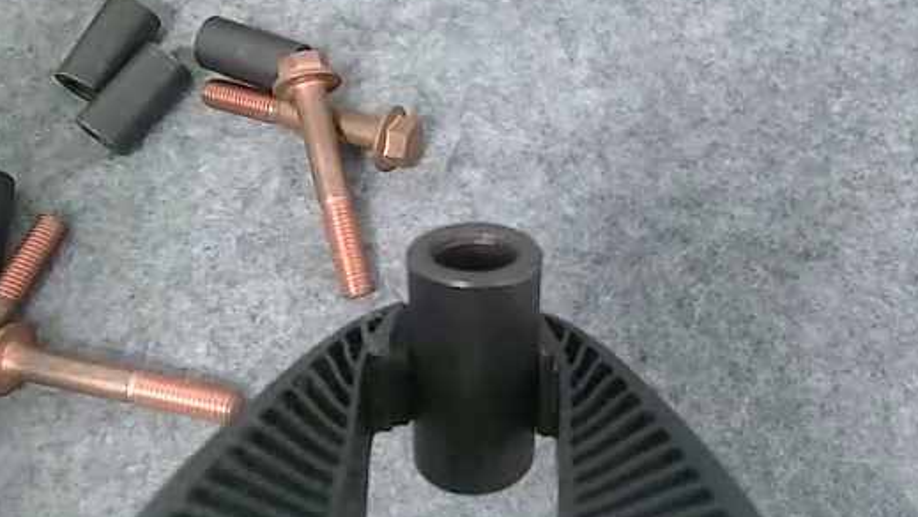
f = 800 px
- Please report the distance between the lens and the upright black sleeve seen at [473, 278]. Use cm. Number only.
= 11.5
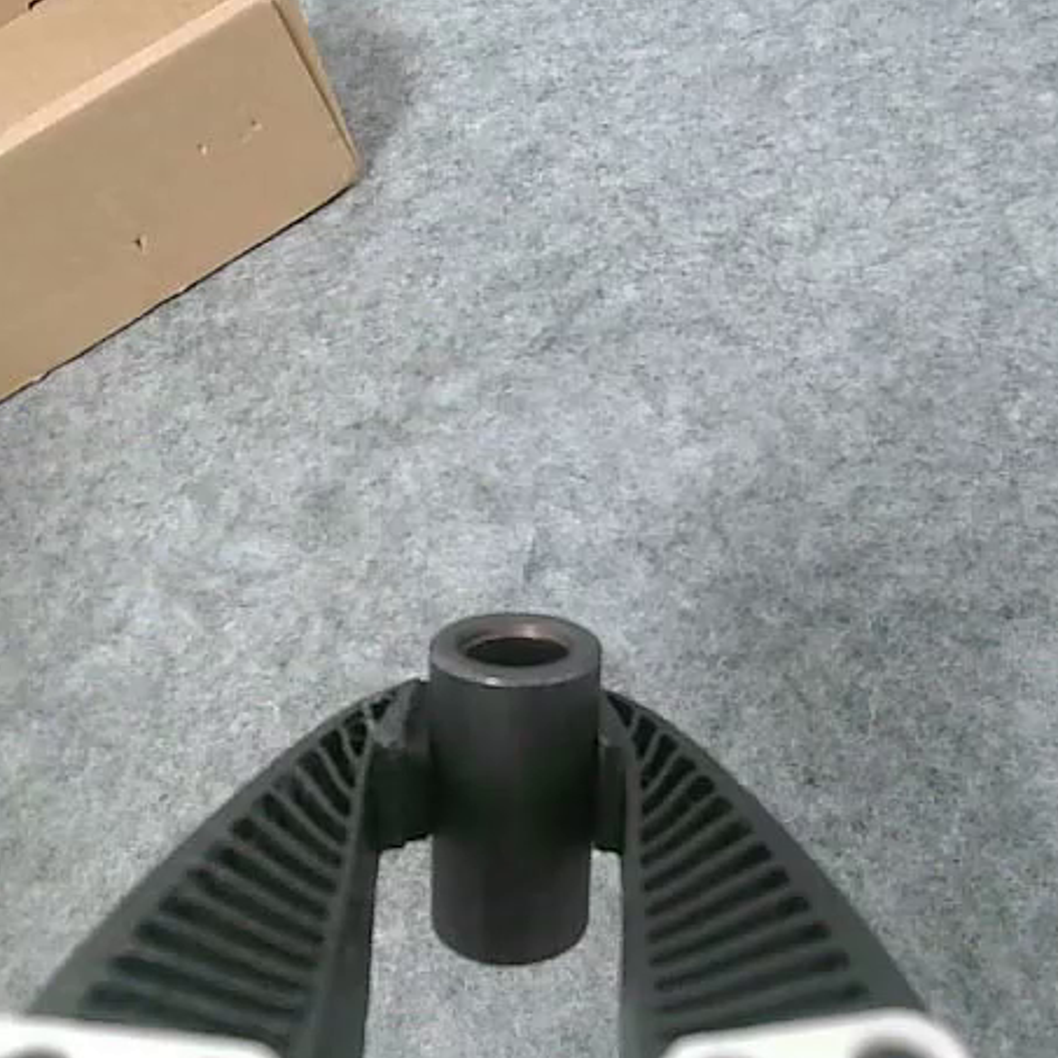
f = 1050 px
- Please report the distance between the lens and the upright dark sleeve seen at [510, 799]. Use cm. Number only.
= 12.1
